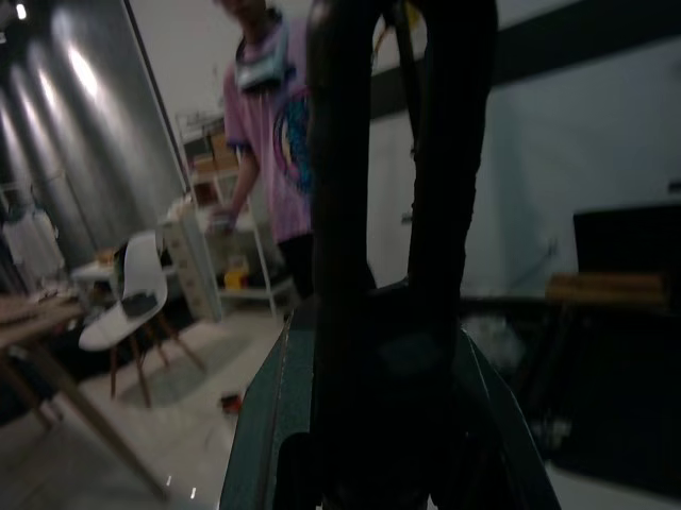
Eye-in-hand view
distance from camera to point (264, 369) in mm?
Close to 78 millimeters.
Estimate the real-world distance between point (279, 400) and point (264, 369). Measure in mm.
They're about 10 millimeters apart.
Has point (283, 396) got more than 40 millimeters of space between it and the camera? Answer yes or no.
yes
For this image, is point (279, 400) less than 100 millimeters away from the camera? Answer yes or no.
yes
